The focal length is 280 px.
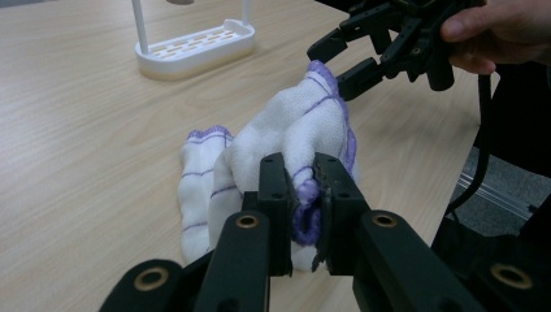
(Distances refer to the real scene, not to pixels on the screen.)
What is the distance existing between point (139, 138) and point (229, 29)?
0.24 metres

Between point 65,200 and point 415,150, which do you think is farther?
point 415,150

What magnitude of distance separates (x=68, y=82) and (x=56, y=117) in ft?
0.20

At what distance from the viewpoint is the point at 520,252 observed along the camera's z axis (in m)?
0.34

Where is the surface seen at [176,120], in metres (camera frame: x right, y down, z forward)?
(-0.098, -0.035, 0.277)

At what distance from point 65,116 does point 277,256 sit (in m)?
0.28

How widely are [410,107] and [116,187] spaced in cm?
33.3

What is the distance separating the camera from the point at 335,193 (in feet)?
0.25

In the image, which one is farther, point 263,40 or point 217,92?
point 263,40

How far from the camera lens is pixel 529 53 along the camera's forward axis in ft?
0.78

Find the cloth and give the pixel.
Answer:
(293, 130)

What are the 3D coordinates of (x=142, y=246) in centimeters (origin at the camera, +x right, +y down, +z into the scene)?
(-8.8, 5.9, 18.5)

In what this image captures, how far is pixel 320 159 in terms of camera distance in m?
0.10

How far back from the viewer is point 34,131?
9.48 inches

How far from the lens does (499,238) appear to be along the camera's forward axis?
0.36 meters

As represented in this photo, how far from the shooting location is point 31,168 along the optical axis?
21.5cm

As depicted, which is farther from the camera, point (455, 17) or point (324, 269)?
point (455, 17)

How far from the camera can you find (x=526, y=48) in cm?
23.4
